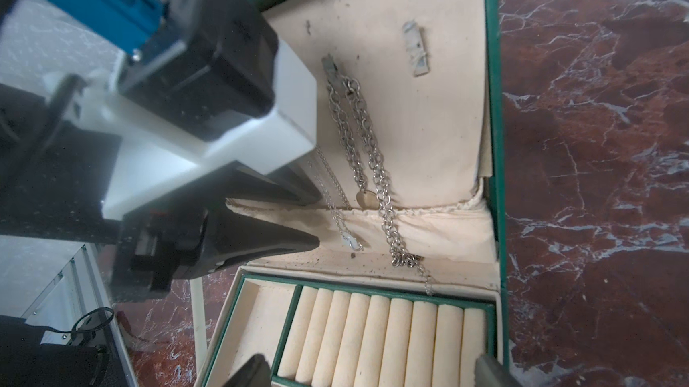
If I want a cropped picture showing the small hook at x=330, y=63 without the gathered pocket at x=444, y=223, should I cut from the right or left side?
right
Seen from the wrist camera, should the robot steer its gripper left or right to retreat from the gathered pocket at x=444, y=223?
left
